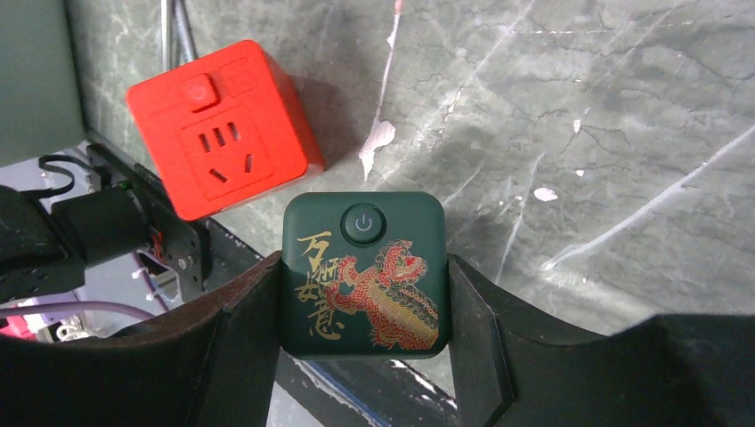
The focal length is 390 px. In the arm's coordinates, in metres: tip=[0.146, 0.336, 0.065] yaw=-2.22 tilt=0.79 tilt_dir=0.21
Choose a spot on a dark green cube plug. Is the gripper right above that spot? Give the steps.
Dark green cube plug: at (365, 307)
Where the gripper would land: (369, 260)
Gap right in the picture ~ 0.018 m
Gap up in the picture ~ -0.002 m
Picture right, in the arm's axes = (cos(yaw), sin(yaw)) = (cos(-2.22), sin(-2.22)) = (-0.605, -0.797)
Picture up, in the arm's axes = (-sin(yaw), cos(yaw)) = (0.797, -0.605)
Move = gap right * picture right + gap up * picture up = 0.018 * (-0.605, -0.797) + (-0.002) * (0.797, -0.605) = (-0.012, -0.013) m
New position = tip + move = (0.146, 0.336) + (-0.012, -0.013) = (0.134, 0.323) m
Distance to move = sqrt((-0.012)**2 + (-0.013)**2) = 0.018 m
Lined up (within 0.02 m)? 0.018 < 0.02, so yes
